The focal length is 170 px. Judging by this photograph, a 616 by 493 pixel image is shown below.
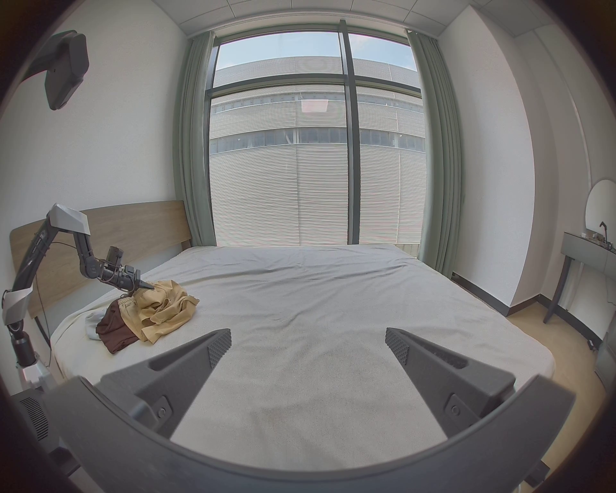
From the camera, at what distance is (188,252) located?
1307mm

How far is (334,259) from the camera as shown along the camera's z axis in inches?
43.94

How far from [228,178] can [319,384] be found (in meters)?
1.732

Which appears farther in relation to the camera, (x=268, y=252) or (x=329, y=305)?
(x=268, y=252)

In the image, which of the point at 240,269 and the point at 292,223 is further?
the point at 292,223

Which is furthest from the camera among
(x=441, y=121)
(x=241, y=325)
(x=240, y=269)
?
(x=441, y=121)

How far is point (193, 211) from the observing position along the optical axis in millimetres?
1383

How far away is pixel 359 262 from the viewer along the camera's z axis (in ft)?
3.419

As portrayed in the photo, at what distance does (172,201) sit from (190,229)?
1.088 ft

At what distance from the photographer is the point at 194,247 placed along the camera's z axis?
4.657 ft

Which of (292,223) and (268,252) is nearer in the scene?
(268,252)

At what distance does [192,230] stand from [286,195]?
99.9cm

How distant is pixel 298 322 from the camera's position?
525 millimetres

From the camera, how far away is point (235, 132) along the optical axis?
1370mm

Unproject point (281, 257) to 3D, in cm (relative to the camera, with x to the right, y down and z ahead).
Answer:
(-18.9, 7.6, 118.7)

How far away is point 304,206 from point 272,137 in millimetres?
744

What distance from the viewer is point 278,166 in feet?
4.812

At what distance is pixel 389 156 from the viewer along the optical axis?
4.423ft

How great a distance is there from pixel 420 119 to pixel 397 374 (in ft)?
6.776

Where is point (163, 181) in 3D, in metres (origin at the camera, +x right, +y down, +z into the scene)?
(-1.317, -0.596, 1.158)

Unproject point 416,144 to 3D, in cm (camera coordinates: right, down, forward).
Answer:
(108.0, -100.9, 129.9)

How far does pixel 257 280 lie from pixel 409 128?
1887 millimetres

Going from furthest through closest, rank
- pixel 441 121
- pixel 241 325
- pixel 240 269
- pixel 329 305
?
pixel 441 121, pixel 240 269, pixel 329 305, pixel 241 325
